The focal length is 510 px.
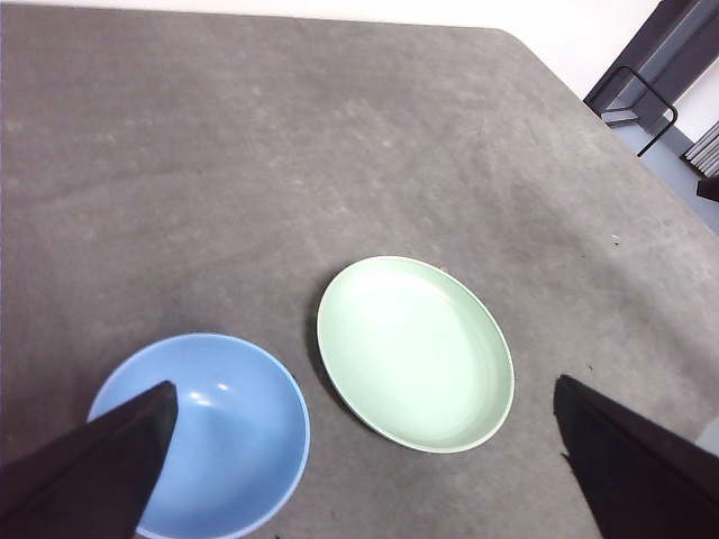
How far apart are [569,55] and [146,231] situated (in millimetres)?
1236

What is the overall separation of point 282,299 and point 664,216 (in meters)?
0.721

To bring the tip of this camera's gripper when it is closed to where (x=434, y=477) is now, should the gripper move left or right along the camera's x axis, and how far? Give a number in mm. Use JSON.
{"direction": "right", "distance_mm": 54}

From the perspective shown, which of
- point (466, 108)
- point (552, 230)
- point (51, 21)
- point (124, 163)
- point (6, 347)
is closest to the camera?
point (6, 347)

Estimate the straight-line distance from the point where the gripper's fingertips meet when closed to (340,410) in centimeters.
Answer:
31.9

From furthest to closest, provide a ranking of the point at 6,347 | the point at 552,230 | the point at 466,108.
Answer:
the point at 466,108, the point at 552,230, the point at 6,347

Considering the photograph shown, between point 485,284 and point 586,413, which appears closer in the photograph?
point 586,413

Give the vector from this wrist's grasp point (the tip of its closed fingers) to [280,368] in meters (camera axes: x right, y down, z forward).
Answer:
(-0.066, 0.044, 0.256)

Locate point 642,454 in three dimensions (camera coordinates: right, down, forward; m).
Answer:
(0.047, 0.031, 0.087)

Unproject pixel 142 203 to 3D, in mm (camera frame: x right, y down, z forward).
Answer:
(-212, -62, 481)

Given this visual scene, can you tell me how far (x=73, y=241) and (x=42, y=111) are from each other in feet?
0.541

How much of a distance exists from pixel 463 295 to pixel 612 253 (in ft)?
1.077

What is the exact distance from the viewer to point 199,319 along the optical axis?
43.2 centimetres

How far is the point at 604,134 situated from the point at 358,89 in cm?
53.1

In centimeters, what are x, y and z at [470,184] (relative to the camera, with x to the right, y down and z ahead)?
(14.3, -11.9, 71.4)

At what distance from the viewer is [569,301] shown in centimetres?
63.8

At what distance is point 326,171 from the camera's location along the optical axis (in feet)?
2.010

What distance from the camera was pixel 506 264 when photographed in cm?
63.7

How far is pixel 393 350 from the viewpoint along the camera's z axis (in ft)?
1.582

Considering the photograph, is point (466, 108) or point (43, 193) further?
point (466, 108)

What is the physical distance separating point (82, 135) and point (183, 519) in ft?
1.237

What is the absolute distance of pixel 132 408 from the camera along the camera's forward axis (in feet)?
0.346

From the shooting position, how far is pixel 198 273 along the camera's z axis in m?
0.458

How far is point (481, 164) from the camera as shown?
75.5 cm

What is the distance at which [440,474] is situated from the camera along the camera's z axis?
428 millimetres

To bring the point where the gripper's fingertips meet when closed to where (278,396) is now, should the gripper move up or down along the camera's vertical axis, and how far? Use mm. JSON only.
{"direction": "down", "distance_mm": 65}

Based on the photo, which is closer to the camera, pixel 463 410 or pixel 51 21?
pixel 463 410
